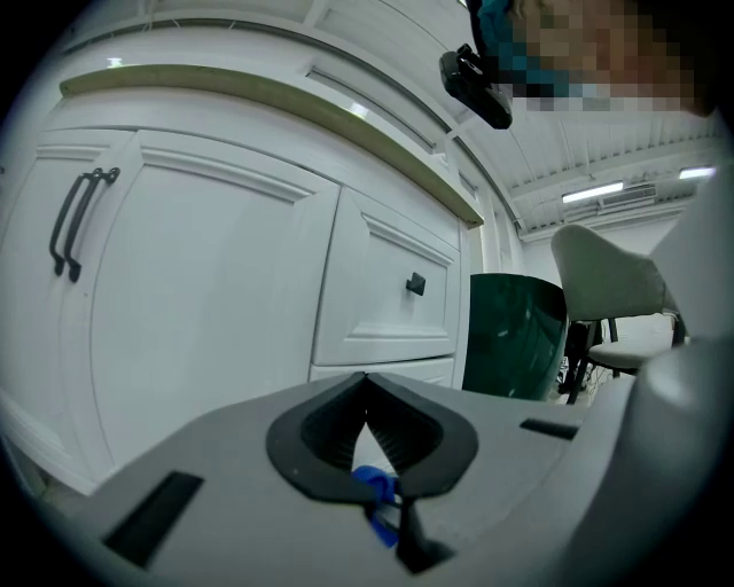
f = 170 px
1. Point (400, 172) vs point (303, 271), which is nearer the lens?
Point (303, 271) is nearer.
2. Is the separation between point (283, 319) and the camera under 30 cm?
Yes.
3. Along the viewing direction, how far away is point (314, 284)?
Its depth is about 18.3 cm.
4. What's the depth of point (258, 235) in this frame?
Depth: 15.5 cm.
5. How far is point (329, 216) from where the picture was taken?
Point (329, 216) sits about 19.6 cm away.
6. camera to point (262, 182) distance pls
Looks like 15.4 cm.
7. how far away is point (283, 319) from point (329, 216)
Somewhere around 13.0 cm.
